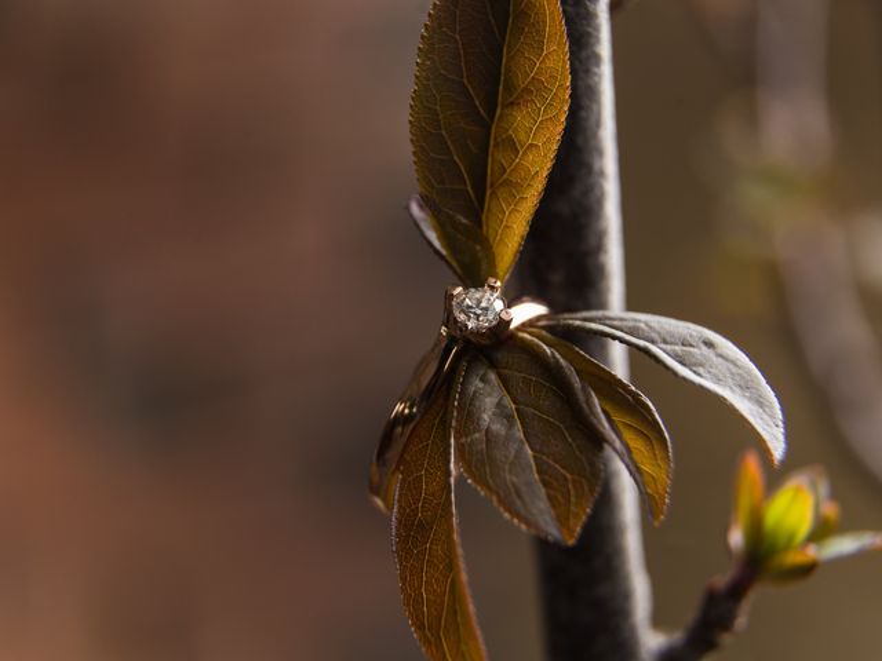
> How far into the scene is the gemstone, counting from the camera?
The gemstone sits about 12.1cm away.
